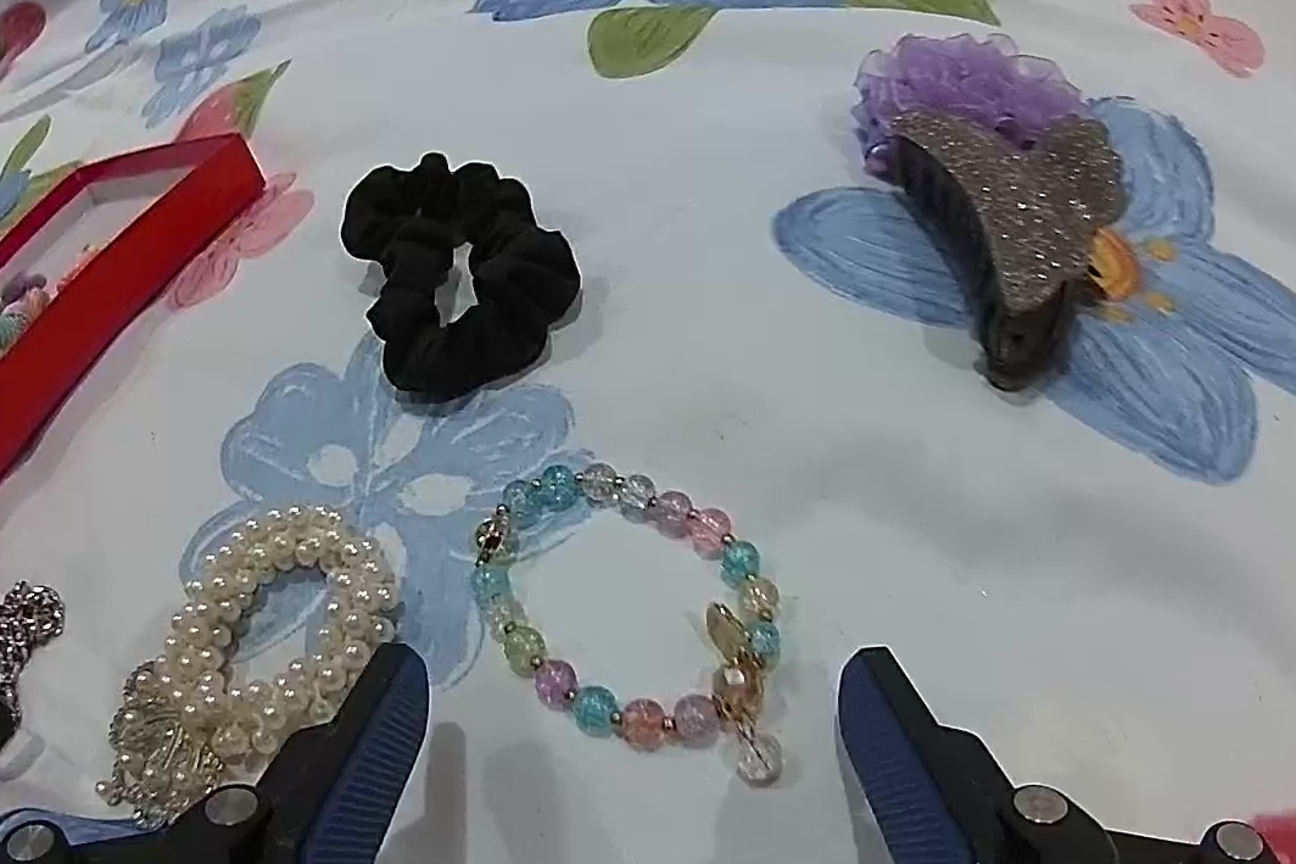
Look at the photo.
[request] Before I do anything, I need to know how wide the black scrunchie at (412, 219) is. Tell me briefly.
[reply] Close to 51 mm.
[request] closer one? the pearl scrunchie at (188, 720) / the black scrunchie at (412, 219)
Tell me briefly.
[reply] The pearl scrunchie.
